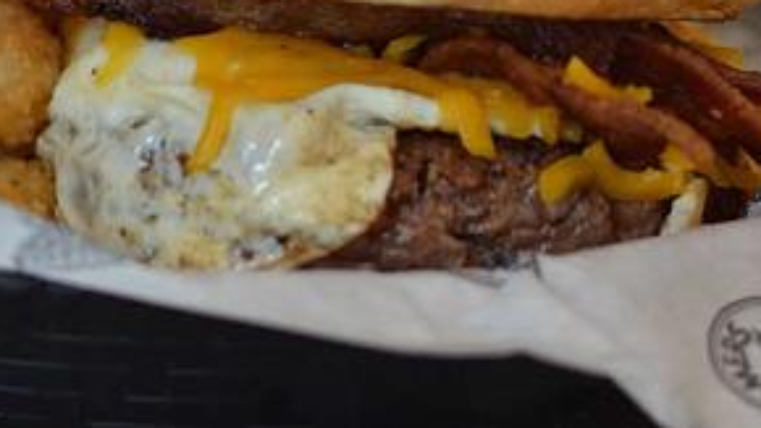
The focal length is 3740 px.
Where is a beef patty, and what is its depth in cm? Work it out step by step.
Pixel: (484, 211)
Opposite edges: (321, 263), (665, 206)
Size in the image = sqrt((665 - 321)^2 + (263 - 206)^2) = 349 px
Physical size: about 5.8 cm
Distance from the camera = focal length * physical size / size in the image = 3740 * 5.8 / 349 = 62.2 cm
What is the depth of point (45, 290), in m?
0.566
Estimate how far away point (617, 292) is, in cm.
58.1
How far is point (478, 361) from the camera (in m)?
0.576
